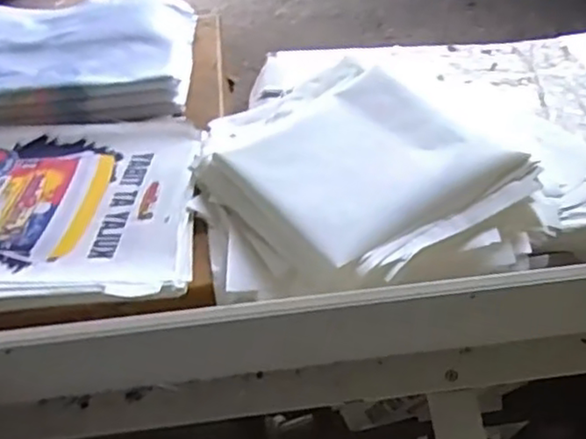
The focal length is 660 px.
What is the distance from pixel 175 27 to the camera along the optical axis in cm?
133.9

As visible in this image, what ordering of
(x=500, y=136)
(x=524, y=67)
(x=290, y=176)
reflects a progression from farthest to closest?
(x=524, y=67)
(x=500, y=136)
(x=290, y=176)

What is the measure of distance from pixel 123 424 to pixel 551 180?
0.710 meters

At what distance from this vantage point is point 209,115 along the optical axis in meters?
1.176

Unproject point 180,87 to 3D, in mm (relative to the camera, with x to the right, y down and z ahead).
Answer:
(-195, -235, 1200)

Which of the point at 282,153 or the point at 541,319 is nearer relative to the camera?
the point at 541,319

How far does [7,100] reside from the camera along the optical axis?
3.860 feet

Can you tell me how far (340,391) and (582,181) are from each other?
22.12 inches

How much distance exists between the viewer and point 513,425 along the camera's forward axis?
140.3 centimetres

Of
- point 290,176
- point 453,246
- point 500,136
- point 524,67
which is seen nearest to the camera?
point 453,246

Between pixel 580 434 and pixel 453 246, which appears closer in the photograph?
pixel 453 246

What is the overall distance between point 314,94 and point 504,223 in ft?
1.329

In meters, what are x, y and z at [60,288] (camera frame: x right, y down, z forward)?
(-0.296, 0.088, 0.905)

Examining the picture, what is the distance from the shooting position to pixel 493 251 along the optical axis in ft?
2.843

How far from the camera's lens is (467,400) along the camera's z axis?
671 millimetres

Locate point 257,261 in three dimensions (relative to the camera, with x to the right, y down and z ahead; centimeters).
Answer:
(-4.5, 5.6, 90.8)

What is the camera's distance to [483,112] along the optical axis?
1138 millimetres

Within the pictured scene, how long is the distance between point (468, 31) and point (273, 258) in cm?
216.2

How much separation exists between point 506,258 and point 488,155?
0.516 ft

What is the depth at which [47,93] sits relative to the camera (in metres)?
1.161

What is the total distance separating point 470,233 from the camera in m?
0.867

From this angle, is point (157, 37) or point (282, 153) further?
point (157, 37)

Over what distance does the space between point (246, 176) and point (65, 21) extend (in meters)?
0.598
